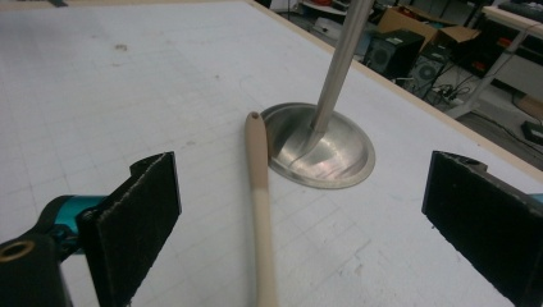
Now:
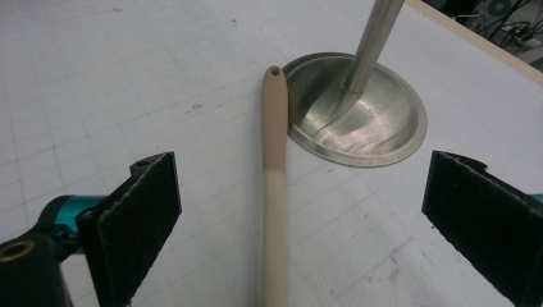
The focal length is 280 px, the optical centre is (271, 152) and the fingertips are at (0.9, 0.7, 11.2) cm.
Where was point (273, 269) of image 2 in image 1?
[264, 264]
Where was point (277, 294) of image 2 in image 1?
[269, 283]
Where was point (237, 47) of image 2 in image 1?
[221, 97]
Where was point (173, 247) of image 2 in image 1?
[177, 253]
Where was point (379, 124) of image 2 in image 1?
[339, 157]
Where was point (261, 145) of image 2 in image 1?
[248, 171]
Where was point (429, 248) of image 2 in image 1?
[384, 248]
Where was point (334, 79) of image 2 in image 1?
[302, 123]
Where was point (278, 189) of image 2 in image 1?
[264, 205]
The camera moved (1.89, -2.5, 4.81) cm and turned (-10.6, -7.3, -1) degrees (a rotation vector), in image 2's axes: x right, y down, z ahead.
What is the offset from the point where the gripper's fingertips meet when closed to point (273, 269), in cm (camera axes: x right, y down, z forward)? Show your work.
Same point in image 1: (264, 264)
Lens distortion: small
Without the rotation = (264, 264) rotated by (10.6, 7.3, 1) degrees = (298, 208)
Disparity in y = 208 - 269 = -61 px
Pixels from centre = 208 - 152 = 56 px
Depth = (focal length * move down - pixels from centre * move ahead) / disparity = (280 * (-2.5) - 56 * 4.81) / (-61) = (-700 - 269.36) / (-61) = -969.36 / (-61) = 15.9 cm
Right of the camera = (x - centre x) * depth / focal length = (273 - 271) * 15.9 / 280 = 0.1 cm
Down from the camera = (y - centre y) * depth / focal length = (269 - 152) * 15.9 / 280 = 6.6 cm
From the fingertips = (right, down, depth) - fingertips = (0.1, 6.6, 15.9) - (0.9, 0.7, 11.2) = (-0.8, 5.9, 4.7) cm
Between the fingers? no
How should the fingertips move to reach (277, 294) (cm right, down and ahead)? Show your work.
Same point in image 1: (269, 283)
Lens distortion: small
Without the rotation = (269, 283) rotated by (10.6, 7.3, 1) degrees = (302, 225)
Disparity in y = 225 - 294 = -69 px
Pixels from centre = 225 - 152 = 73 px
Depth = (focal length * move down - pixels from centre * move ahead) / disparity = (280 * (-2.5) - 73 * 4.81) / (-69) = (-700 - 351.13) / (-69) = -1051.13 / (-69) = 15.2 cm
Right of the camera = (x - centre x) * depth / focal length = (277 - 271) * 15.2 / 280 = 0.3 cm
Down from the camera = (y - centre y) * depth / focal length = (294 - 152) * 15.2 / 280 = 7.7 cm
From the fingertips = (right, down, depth) - fingertips = (0.3, 7.7, 15.2) - (0.9, 0.7, 11.2) = (-0.6, 7.0, 4.0) cm
Between the fingers? no
